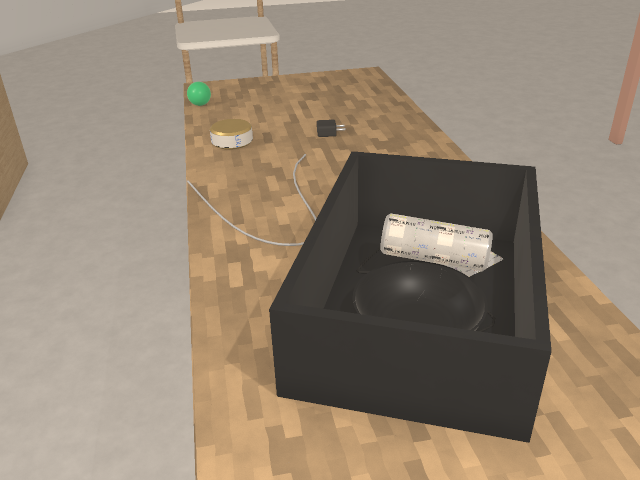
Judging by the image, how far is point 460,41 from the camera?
418.0cm

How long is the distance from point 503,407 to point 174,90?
3202 millimetres

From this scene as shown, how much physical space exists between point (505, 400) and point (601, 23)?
4.732m

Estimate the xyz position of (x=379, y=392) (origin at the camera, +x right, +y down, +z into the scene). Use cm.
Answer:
(6.0, 15.3, 60.6)

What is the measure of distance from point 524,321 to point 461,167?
0.928 feet

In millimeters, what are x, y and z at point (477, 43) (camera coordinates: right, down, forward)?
(1077, -1344, 4125)

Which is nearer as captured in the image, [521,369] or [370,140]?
[521,369]

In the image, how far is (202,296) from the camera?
80.2 centimetres

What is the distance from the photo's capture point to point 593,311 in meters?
0.755

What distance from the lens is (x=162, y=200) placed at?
2325mm

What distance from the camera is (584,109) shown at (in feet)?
9.926

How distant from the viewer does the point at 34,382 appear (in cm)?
152.3

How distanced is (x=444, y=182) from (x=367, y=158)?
0.382ft

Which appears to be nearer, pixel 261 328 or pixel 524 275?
pixel 524 275

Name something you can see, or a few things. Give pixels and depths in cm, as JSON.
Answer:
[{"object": "can", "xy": [231, 133], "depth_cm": 118.9}]

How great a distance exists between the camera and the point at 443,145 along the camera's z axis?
1197 mm

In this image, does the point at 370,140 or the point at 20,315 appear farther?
the point at 20,315

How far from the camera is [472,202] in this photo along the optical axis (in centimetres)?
87.4
